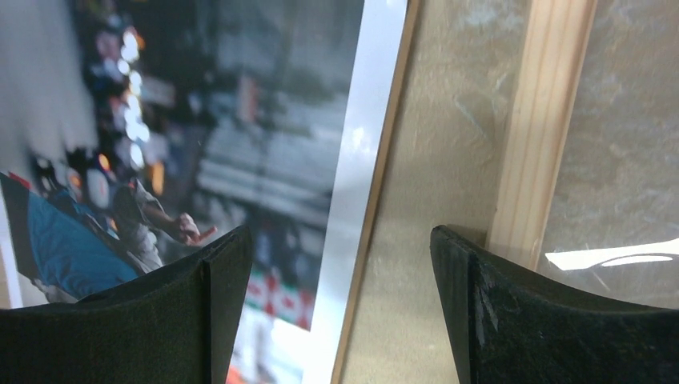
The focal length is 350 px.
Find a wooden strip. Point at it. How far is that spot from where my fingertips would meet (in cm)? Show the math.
Where the fingertips would meet: at (342, 233), depth ≈ 15.0 cm
Wooden strip: at (562, 18), depth ≈ 11.2 cm
Forward = object depth - fingertip depth = 11.2 - 15.0 = -3.8 cm
Right of the fingertips ≈ 7.2 cm
Down from the fingertips ≈ -7.4 cm
Total distance = √(forward² + right² + down²) = √((-3.8)² + 7.2² + (-7.4)²) = 11.0 cm
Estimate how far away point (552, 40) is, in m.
0.12
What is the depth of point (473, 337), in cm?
10.2
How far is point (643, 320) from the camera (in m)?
0.04
